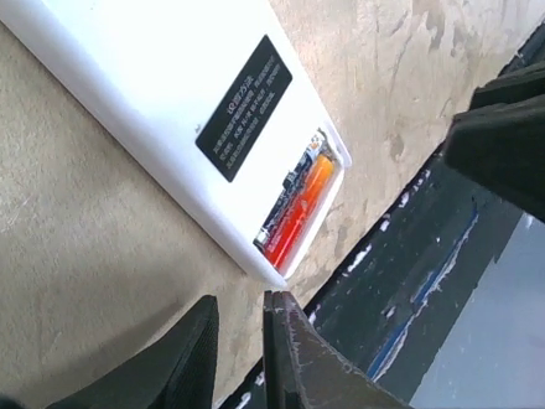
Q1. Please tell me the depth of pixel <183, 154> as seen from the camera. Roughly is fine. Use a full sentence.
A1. The depth of pixel <183, 154> is 125 millimeters.

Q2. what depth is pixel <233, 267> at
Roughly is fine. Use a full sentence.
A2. Pixel <233, 267> is at a depth of 172 millimeters.

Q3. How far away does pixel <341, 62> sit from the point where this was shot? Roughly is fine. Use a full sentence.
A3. Pixel <341, 62> appears at a camera distance of 200 millimeters.

